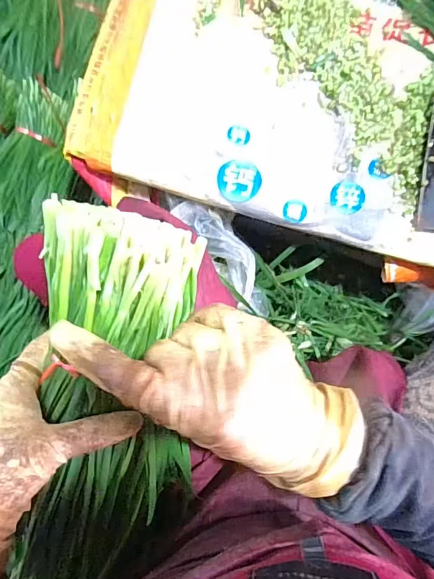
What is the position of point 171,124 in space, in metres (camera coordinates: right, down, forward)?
(-0.054, -0.200, 0.532)

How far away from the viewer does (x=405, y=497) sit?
0.220 m

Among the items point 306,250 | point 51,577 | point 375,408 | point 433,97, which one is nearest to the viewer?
point 375,408

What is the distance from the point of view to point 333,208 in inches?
19.46

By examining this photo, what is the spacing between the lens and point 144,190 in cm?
57.8

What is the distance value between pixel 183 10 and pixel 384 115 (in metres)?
0.293

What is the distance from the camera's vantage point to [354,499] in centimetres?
21.1

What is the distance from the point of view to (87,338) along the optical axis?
206 mm

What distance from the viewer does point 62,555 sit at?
11.78 inches

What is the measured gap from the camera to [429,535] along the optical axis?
22.2 cm

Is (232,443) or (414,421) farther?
(414,421)

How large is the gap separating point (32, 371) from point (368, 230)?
39.5 cm

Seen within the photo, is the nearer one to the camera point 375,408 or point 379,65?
point 375,408

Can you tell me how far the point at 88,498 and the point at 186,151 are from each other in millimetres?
407

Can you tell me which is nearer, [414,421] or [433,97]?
[414,421]

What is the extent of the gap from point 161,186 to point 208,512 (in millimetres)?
386

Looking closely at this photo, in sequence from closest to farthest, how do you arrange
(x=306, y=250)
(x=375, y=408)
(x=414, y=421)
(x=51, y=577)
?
(x=375, y=408) < (x=51, y=577) < (x=414, y=421) < (x=306, y=250)

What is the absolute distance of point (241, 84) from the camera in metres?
0.545

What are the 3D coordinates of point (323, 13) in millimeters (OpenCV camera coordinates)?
(140, -347, 553)

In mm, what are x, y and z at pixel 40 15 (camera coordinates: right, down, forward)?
(-327, -505, 855)

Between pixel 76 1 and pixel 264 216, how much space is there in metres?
0.644

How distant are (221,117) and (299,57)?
126 millimetres

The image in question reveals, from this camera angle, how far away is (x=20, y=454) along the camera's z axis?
237 millimetres
